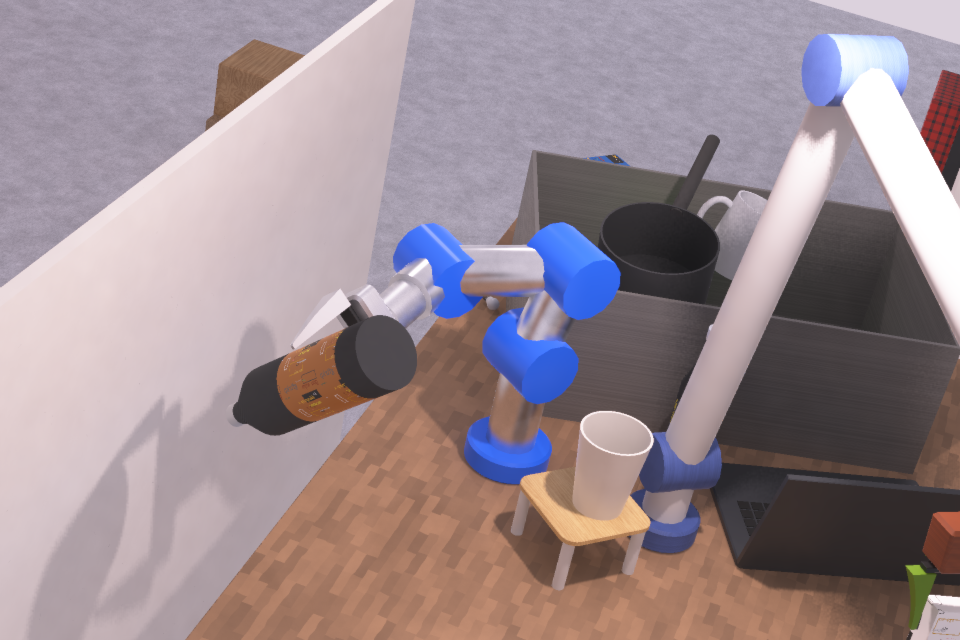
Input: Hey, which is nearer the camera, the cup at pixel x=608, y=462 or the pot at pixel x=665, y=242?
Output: cup
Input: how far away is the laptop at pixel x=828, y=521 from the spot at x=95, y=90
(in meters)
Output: 3.43
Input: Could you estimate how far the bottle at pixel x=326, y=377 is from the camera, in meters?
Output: 1.94
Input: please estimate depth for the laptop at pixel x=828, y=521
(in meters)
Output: 2.14
